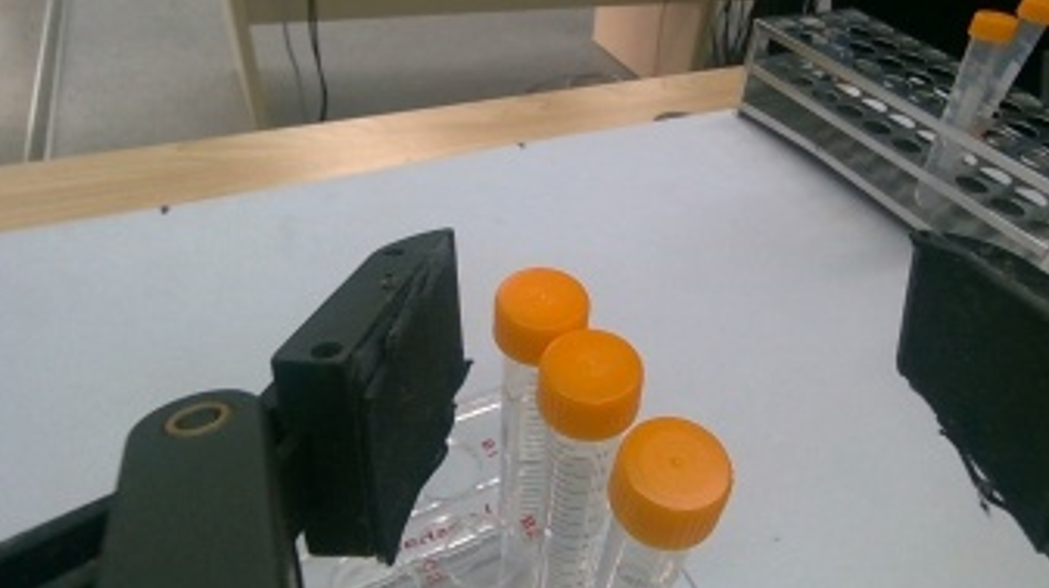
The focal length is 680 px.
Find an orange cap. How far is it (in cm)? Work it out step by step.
Pixel: (670, 480)
Endpoints: (643, 543), (695, 423)
Size in pixels = sqrt((695 - 643)^2 + (543 - 423)^2) = 131 px
Physical size: about 2.3 cm
Distance from the camera = focal length * physical size / size in pixels = 680 * 2.3 / 131 = 11.9 cm
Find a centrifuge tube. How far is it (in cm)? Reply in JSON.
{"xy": [592, 374], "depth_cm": 13.1}
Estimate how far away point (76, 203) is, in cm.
36.3
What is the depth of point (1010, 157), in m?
0.35
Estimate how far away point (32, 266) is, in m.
0.30
